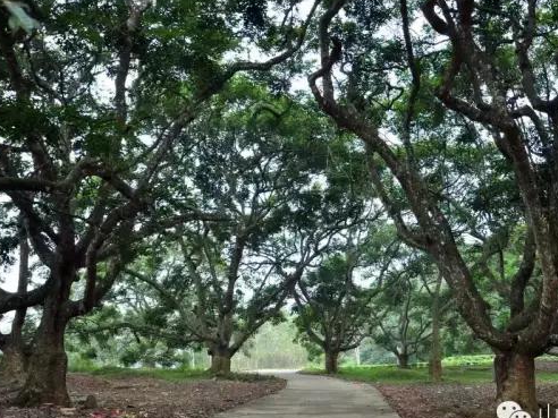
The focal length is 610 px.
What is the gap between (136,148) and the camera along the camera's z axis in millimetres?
16066

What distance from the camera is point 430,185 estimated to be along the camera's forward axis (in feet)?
58.0

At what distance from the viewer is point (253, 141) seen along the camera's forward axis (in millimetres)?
22651

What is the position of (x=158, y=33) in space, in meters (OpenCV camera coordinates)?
(-2.26, -3.30, 11.44)

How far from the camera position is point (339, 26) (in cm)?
1314

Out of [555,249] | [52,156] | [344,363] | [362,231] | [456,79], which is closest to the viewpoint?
[555,249]

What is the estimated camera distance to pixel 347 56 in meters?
13.2

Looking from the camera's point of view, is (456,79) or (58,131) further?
(456,79)

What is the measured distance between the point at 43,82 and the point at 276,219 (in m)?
12.8

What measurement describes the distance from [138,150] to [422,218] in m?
9.09

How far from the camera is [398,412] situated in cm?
1218

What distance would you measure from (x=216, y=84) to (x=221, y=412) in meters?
6.58

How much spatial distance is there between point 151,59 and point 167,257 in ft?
72.5

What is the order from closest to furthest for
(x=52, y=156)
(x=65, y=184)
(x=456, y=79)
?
(x=65, y=184) < (x=52, y=156) < (x=456, y=79)

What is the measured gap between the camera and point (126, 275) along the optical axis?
3286 cm

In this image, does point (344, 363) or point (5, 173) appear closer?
point (5, 173)

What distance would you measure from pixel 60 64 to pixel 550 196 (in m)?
10.1

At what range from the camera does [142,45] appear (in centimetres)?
1173

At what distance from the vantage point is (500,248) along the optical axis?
16.1 m

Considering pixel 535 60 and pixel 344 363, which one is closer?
pixel 535 60

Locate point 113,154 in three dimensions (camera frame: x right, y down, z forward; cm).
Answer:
(-276, -91, 1021)

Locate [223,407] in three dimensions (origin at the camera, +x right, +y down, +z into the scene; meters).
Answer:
(-1.19, 4.31, 13.18)

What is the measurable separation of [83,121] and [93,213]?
11.1 ft
